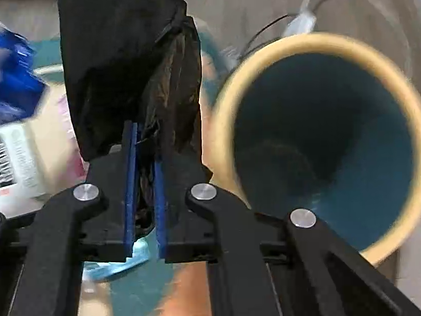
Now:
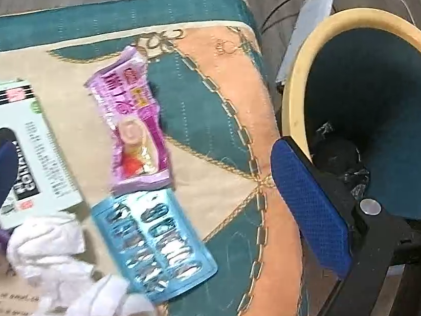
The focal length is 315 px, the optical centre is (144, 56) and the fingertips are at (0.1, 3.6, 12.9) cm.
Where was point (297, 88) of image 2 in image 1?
[224, 111]
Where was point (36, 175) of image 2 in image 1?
[14, 170]
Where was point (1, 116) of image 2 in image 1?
out of view
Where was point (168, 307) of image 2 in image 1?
[109, 285]
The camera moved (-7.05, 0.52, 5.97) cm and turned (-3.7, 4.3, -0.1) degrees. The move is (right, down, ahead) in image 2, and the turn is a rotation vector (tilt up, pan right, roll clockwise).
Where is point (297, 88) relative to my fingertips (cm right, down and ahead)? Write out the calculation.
Same point in image 1: (224, 111)
Lens distortion: too large to triangulate
Estimated depth ≈ 22.9 cm
Right of the camera ≈ 12.2 cm
Down from the camera ≈ 2.6 cm
Offset = (right, down, depth) - fingertips = (12.2, 2.6, 22.9) - (0.1, 3.6, 12.9) = (12.1, -1.0, 10.0) cm
Is that point where the fingertips would close? no
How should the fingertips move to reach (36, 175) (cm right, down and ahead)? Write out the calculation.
Same point in image 1: (14, 170)
Lens distortion: too large to triangulate
Estimated depth ≈ 23.2 cm
Right of the camera ≈ -8.8 cm
Down from the camera ≈ 9.6 cm
Offset = (right, down, depth) - fingertips = (-8.8, 9.6, 23.2) - (0.1, 3.6, 12.9) = (-8.9, 6.0, 10.3) cm
Is that point where the fingertips would close? no
